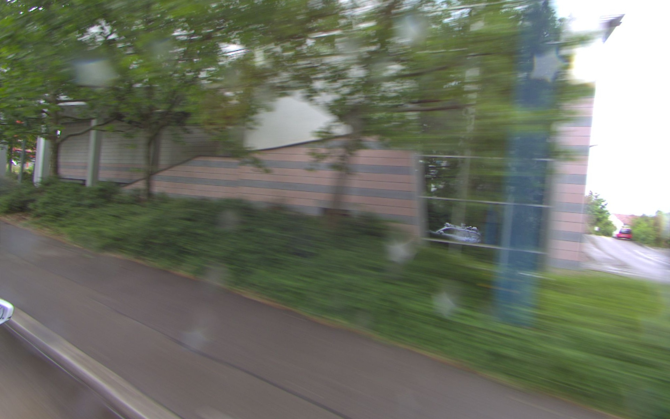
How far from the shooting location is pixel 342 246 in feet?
20.2

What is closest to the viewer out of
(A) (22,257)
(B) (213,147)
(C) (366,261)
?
(C) (366,261)

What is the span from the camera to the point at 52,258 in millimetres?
6112

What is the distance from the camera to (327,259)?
5524 mm

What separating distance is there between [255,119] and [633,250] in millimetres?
43349

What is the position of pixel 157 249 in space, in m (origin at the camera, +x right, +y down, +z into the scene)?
(-3.28, 0.55, 6.32)

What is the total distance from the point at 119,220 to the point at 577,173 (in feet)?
38.6

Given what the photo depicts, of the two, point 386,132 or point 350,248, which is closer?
point 386,132

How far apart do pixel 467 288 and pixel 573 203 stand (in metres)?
6.21

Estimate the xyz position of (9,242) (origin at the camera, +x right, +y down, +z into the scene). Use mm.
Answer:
(-6708, 458, 7069)

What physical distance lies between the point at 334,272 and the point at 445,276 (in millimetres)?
1617

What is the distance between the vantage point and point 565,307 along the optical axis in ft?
15.2

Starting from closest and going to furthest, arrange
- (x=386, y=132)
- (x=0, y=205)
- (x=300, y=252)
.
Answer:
(x=386, y=132)
(x=300, y=252)
(x=0, y=205)

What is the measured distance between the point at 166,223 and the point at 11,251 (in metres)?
2.76

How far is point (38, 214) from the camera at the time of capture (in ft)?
33.3

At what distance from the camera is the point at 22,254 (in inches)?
246

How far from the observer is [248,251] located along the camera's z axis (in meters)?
5.65

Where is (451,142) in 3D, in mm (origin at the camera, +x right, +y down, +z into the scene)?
(1221, -779, 3654)

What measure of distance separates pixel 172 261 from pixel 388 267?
3897 millimetres

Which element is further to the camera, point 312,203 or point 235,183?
point 235,183

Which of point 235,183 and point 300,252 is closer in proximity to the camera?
point 300,252

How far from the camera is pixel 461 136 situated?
147 inches

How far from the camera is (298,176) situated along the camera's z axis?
12324 millimetres
